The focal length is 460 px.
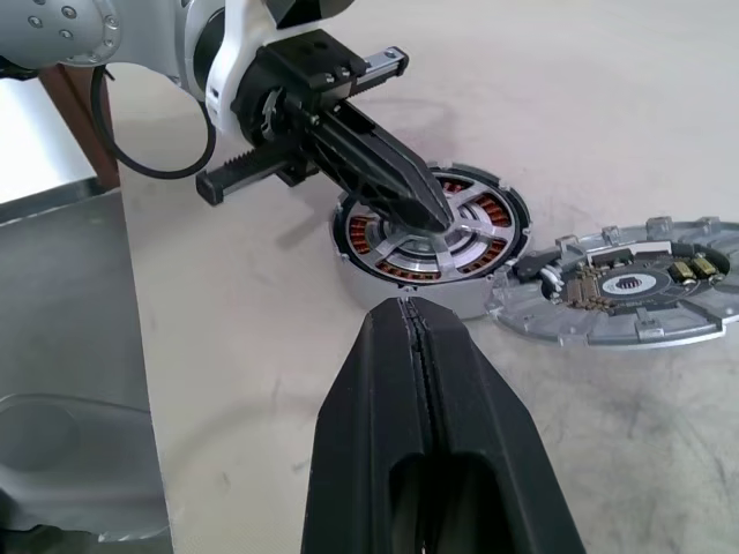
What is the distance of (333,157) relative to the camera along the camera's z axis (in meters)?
0.196

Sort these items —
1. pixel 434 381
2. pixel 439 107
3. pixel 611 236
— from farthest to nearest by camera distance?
1. pixel 439 107
2. pixel 611 236
3. pixel 434 381

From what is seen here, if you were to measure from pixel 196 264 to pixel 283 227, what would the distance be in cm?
5.1

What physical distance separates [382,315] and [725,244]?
15.2 centimetres

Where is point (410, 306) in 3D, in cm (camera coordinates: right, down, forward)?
(0.9, 0.6, 9.0)

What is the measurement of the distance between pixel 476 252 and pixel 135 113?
0.312 m

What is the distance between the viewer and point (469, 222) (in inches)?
8.10

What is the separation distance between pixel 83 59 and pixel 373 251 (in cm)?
17.5

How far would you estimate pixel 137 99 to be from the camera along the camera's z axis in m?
0.381

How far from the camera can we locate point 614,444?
15.9cm

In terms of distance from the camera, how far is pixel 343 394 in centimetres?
6.8

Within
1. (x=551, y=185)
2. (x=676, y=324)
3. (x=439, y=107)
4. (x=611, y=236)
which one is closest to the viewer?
(x=676, y=324)

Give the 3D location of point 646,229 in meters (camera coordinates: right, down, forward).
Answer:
(0.112, -0.018, 0.177)

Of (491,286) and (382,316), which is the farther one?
(491,286)

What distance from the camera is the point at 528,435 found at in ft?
0.203

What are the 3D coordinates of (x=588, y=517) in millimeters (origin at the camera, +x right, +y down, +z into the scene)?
(73, 79, 145)

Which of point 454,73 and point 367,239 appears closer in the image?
point 367,239

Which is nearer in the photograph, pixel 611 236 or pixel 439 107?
pixel 611 236

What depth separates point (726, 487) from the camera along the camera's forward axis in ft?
0.482

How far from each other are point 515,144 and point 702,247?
0.476ft

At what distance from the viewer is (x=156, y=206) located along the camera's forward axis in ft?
0.923

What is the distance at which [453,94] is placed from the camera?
339mm

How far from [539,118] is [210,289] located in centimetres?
24.1
